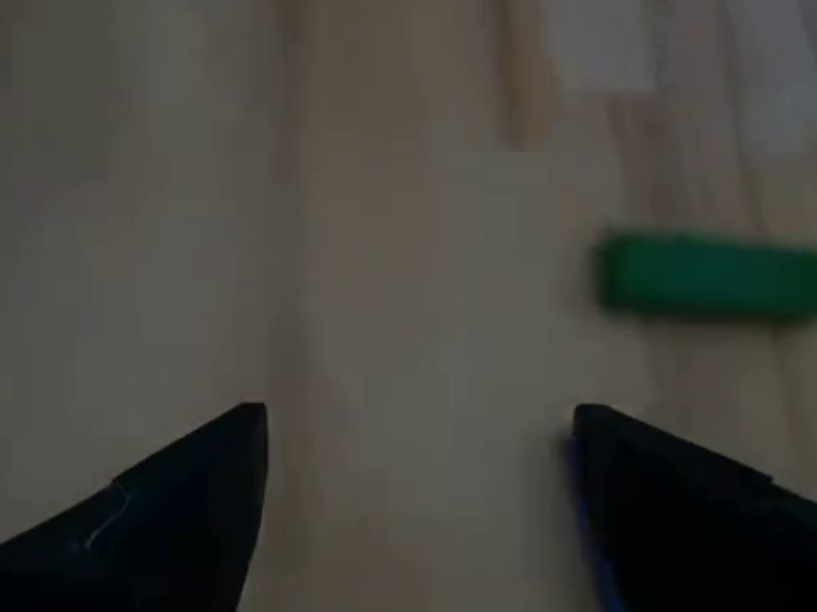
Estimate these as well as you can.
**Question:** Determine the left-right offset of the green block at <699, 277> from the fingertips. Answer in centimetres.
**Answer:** The arm's lateral step to align the jaws with the green block at <699, 277> is 9.9 centimetres to the right.

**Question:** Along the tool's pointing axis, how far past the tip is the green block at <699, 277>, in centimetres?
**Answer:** Looking down the gripper's axis, the fingertips are behind the green block at <699, 277> by 10.3 centimetres.

